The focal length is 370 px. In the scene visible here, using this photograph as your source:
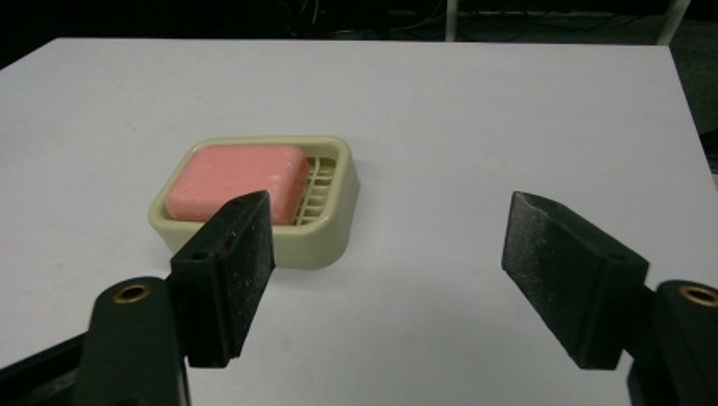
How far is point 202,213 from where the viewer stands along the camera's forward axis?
214 millimetres

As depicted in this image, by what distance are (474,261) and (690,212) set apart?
127 mm

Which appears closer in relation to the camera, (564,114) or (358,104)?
(564,114)

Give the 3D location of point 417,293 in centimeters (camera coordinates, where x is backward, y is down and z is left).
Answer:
(-20.0, 4.9, -3.2)

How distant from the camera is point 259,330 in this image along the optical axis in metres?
0.199

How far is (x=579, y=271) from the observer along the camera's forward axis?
0.074 metres

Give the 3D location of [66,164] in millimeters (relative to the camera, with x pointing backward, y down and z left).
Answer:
(-332, -34, 265)

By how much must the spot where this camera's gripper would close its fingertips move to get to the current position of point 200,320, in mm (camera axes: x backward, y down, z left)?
(42, 16, 39)

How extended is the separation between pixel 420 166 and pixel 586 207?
0.106m

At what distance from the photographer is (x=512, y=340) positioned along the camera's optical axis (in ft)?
0.580

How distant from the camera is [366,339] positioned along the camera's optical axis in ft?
0.615

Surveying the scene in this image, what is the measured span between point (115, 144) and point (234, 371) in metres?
0.266

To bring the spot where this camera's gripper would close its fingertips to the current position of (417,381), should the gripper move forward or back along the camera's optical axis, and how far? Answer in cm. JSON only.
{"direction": "forward", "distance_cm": 5.9}

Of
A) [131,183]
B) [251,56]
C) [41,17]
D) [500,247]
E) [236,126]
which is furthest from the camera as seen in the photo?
[41,17]

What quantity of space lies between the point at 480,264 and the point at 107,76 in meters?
0.475

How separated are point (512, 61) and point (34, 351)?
16.13 inches

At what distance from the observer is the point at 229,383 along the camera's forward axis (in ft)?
0.599

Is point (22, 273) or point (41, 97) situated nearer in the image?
point (22, 273)

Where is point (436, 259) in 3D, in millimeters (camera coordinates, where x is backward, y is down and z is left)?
(-212, 33, -45)

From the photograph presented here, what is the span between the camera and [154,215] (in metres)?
0.225

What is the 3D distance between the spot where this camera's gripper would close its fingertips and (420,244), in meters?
0.113

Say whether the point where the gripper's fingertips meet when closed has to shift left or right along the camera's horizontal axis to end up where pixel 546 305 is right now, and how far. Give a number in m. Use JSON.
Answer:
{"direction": "right", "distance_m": 0.035}

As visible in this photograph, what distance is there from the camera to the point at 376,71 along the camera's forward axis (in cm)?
35.5

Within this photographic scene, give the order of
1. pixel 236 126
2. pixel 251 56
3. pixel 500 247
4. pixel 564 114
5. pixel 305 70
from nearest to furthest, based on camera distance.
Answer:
pixel 500 247
pixel 564 114
pixel 236 126
pixel 305 70
pixel 251 56

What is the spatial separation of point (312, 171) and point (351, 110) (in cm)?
9.4

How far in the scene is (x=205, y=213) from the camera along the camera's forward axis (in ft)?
0.699
